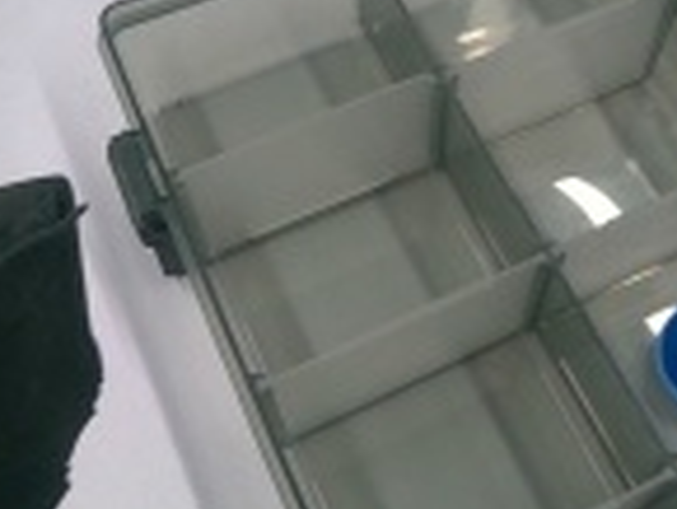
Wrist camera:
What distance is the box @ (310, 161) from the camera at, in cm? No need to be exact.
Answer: ~23 centimeters.
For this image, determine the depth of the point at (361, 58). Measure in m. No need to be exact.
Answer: ~0.27 meters.
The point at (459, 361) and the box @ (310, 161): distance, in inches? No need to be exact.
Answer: ~2 inches.
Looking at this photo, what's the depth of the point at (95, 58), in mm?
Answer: ~280 millimeters.
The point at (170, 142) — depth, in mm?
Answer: ~267 millimeters.
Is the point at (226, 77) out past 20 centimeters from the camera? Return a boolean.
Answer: True
